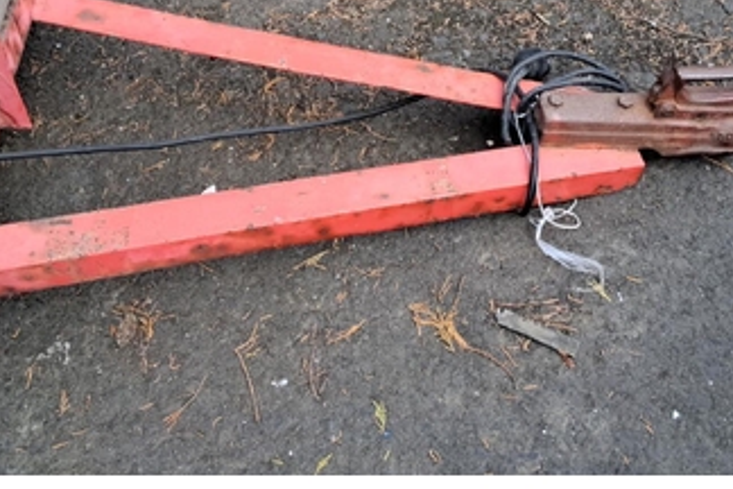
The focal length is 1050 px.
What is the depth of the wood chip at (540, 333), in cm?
285.9
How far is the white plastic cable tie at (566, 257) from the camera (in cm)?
302.3
